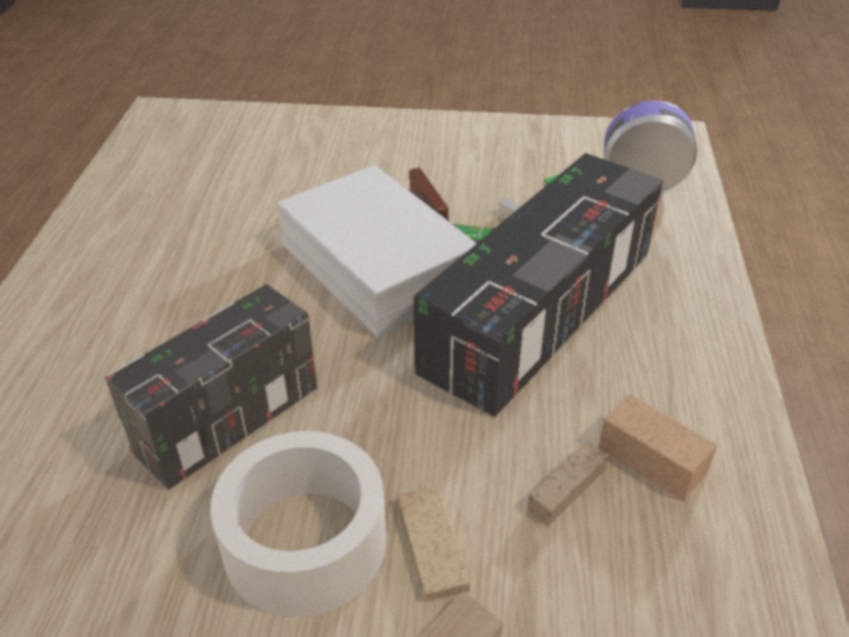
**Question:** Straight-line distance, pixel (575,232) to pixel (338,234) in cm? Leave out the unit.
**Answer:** 19.3

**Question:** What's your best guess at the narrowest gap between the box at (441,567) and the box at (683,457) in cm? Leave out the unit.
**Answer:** 11.9

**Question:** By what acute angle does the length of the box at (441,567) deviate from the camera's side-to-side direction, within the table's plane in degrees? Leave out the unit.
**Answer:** 76

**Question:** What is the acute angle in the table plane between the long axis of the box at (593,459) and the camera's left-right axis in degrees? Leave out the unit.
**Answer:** 46

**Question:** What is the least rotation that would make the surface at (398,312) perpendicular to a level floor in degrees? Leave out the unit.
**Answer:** 0

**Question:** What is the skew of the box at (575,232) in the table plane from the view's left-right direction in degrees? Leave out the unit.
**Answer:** 53

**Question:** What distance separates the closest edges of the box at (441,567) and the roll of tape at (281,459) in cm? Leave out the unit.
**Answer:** 1.2

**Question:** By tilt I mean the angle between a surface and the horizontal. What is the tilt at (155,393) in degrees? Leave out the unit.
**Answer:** 0

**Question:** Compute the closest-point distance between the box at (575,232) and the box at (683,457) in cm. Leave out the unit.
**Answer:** 7.3

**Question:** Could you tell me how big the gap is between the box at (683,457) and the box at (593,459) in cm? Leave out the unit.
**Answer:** 1.2

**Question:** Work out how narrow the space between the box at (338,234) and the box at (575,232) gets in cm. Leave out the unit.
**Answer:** 1.9

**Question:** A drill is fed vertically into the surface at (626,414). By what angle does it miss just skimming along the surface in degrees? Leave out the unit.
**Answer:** 90

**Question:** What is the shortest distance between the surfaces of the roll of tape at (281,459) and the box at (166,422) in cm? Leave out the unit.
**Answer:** 4.6

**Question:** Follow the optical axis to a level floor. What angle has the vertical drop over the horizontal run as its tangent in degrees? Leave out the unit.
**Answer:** 42

